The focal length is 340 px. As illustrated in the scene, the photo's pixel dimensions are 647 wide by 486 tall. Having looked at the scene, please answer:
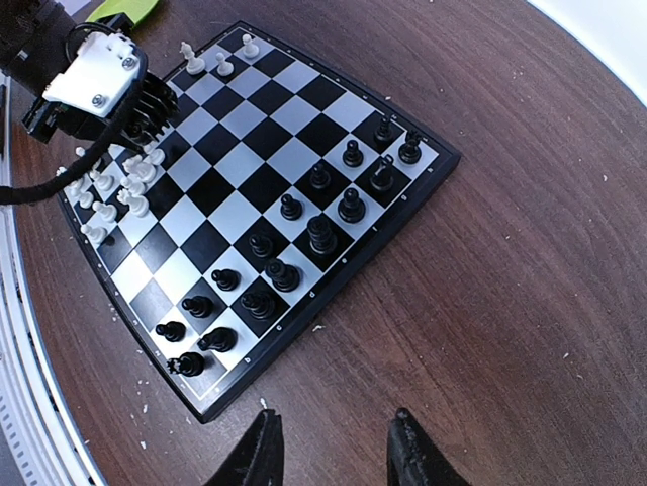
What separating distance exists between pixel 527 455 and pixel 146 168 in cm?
38.4

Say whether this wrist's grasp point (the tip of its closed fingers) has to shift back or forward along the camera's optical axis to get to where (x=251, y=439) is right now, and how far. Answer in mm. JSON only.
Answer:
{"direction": "back", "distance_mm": 18}

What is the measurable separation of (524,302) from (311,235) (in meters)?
0.167

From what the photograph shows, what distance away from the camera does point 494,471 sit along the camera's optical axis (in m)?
0.194

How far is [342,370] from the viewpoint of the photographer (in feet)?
0.751

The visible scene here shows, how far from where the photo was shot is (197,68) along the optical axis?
29.5 cm

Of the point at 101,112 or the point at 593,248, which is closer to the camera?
the point at 101,112

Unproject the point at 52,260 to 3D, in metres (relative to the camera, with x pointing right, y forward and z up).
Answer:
(-0.286, 0.275, -0.021)

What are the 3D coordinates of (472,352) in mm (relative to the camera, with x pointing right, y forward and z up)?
(103, 224, -81)

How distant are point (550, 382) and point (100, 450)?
38.0 centimetres

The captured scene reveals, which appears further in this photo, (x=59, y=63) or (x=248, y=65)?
(x=248, y=65)

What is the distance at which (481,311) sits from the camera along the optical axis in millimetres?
231

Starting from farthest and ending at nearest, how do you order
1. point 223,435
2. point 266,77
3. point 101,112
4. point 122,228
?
point 266,77 → point 122,228 → point 223,435 → point 101,112

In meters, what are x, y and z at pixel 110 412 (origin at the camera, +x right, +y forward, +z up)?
(-0.188, 0.229, -0.148)

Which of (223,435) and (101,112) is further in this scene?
(223,435)

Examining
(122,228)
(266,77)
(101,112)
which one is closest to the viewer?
(101,112)

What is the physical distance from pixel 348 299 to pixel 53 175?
36.3cm

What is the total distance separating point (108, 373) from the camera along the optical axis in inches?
9.39

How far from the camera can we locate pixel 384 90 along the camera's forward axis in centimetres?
29.3

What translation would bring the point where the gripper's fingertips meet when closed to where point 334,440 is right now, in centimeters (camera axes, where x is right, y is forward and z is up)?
(0.2, 12.2, -8.6)

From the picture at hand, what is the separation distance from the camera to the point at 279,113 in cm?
27.5

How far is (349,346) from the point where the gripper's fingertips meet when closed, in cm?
14.3

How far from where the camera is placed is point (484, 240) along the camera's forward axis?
246mm

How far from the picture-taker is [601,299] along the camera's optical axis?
22.2cm

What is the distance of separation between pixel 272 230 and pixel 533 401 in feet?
0.772

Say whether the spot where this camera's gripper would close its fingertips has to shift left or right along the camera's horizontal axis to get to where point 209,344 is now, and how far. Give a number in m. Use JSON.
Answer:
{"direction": "left", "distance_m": 0.076}

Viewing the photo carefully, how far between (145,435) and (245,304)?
15.9 cm
